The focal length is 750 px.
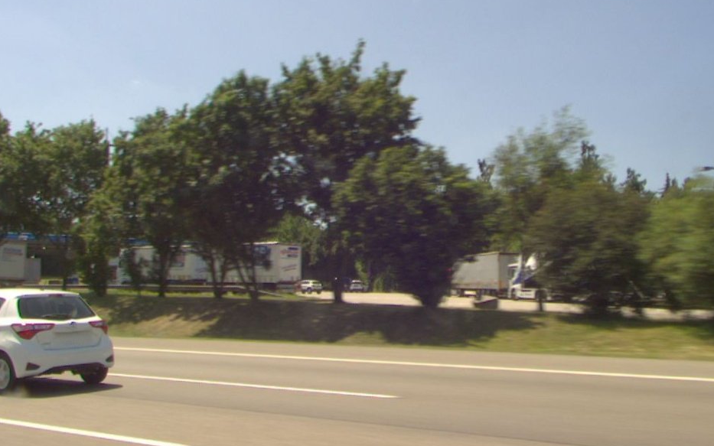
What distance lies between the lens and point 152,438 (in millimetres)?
7419

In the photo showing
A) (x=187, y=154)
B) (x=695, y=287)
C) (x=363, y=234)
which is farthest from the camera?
(x=187, y=154)

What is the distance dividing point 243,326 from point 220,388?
61.1 feet

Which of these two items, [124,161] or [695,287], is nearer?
[695,287]

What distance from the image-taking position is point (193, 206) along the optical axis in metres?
31.3

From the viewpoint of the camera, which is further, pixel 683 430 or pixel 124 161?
pixel 124 161

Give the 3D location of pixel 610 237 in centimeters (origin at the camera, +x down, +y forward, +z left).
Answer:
(44, 2397, -821)

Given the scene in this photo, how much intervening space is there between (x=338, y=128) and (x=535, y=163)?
8098mm

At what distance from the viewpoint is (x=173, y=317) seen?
1306 inches

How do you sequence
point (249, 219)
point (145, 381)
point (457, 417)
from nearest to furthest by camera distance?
point (457, 417), point (145, 381), point (249, 219)

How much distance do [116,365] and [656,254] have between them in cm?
1750

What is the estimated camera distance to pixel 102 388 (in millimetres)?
11307

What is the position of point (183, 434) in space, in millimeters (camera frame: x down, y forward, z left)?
(2092, 7692, 1790)

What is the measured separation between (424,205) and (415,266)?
2.03 metres

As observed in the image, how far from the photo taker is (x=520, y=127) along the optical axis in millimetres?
29887

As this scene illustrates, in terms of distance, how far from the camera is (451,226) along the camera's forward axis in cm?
2660

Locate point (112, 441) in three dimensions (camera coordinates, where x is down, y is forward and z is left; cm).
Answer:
(207, 736, 239)

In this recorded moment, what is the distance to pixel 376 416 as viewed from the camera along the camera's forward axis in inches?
340

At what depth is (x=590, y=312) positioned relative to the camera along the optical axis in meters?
24.2

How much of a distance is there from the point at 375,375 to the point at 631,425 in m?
5.54

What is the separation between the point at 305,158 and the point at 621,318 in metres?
13.7

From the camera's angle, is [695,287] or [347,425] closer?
[347,425]

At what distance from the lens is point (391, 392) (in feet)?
34.5
